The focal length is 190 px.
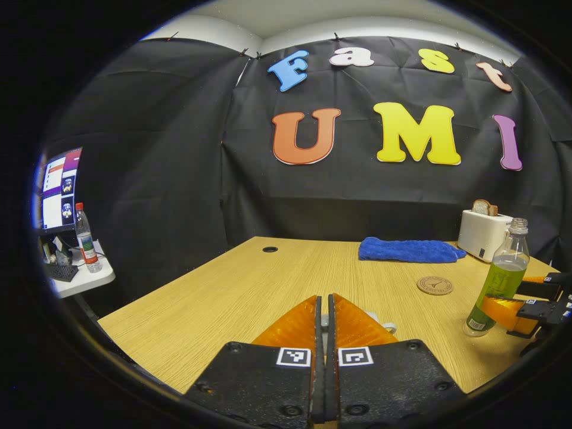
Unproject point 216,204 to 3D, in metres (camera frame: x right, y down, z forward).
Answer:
(-0.347, -0.059, 0.902)

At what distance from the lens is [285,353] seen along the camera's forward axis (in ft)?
0.209

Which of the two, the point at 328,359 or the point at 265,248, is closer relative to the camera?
the point at 328,359

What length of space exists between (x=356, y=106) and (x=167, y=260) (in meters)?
1.129

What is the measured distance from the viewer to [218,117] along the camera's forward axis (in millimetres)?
863

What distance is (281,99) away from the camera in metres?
0.807

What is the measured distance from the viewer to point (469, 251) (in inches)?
14.90

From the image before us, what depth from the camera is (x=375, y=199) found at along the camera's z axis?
626 mm

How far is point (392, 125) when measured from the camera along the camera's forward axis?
1.894 ft

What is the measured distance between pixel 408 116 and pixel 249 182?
29.84 inches

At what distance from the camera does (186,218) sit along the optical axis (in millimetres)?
801

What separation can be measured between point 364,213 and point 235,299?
54.0 centimetres

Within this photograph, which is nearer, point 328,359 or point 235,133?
point 328,359

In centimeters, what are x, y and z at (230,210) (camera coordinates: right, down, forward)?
(-27.9, -2.3, 92.2)

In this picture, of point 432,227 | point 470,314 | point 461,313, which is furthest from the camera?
point 432,227

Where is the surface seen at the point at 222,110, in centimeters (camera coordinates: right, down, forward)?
(-38.3, -64.2, 86.9)

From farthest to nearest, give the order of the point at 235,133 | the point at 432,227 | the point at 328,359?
the point at 235,133, the point at 432,227, the point at 328,359

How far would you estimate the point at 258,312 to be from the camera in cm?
29.5

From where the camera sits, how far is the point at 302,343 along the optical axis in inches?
3.07

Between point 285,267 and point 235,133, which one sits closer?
point 285,267

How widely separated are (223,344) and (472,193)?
2.849 feet

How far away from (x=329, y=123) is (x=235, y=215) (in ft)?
2.130

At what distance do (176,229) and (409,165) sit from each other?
1006mm
